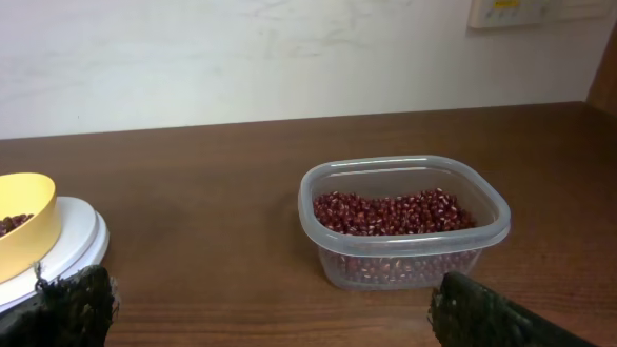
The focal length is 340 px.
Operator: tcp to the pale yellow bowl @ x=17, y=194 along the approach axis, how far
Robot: Approximately 219 millimeters
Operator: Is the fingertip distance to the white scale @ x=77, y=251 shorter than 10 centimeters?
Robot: No
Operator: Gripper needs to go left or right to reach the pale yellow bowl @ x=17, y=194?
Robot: Left
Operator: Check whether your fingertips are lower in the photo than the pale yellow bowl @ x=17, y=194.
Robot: Yes
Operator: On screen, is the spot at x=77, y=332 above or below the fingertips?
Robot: Below
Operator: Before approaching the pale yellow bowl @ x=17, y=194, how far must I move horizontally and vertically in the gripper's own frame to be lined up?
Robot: 260 millimeters left; 98 millimeters down
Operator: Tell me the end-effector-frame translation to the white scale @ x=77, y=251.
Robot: 182 millimeters left; 132 millimeters down; 173 millimeters forward
